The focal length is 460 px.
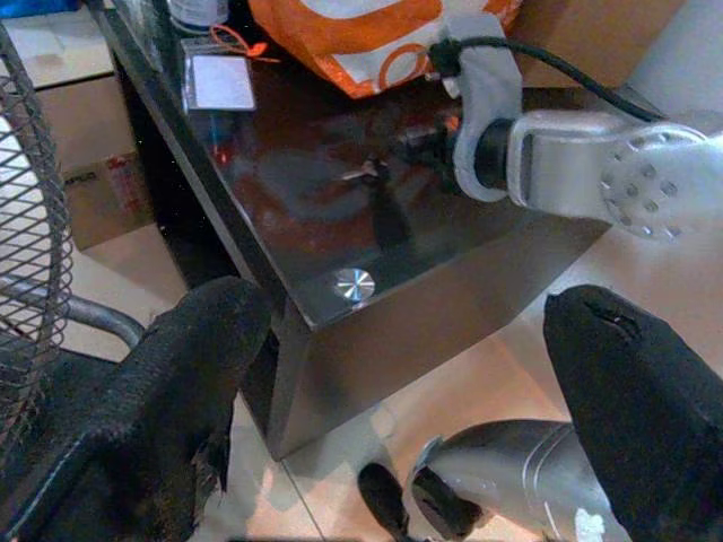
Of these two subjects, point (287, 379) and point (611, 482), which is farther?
point (287, 379)

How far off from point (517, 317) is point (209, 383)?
3.195 ft

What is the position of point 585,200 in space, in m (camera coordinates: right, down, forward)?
(0.115, -0.038, 0.239)

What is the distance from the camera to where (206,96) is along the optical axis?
0.413 metres

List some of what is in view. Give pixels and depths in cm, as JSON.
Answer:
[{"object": "keys", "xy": [367, 172], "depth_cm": 40.9}]

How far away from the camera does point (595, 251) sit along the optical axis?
78.0 centimetres

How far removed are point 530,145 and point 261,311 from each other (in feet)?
0.690

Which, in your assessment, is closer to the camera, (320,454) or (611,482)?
(611,482)

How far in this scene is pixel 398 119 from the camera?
457mm

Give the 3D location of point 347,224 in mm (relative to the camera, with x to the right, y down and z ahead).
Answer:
(-14, -40, 373)

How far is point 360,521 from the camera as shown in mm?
742

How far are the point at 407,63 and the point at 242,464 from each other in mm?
644

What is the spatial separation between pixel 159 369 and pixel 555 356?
3.01 inches

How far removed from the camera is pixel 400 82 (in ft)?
1.573

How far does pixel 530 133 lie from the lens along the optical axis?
25.2cm

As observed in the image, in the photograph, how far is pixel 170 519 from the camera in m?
0.066

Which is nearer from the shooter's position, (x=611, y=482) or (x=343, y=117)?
(x=611, y=482)

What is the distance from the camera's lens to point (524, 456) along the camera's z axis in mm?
374
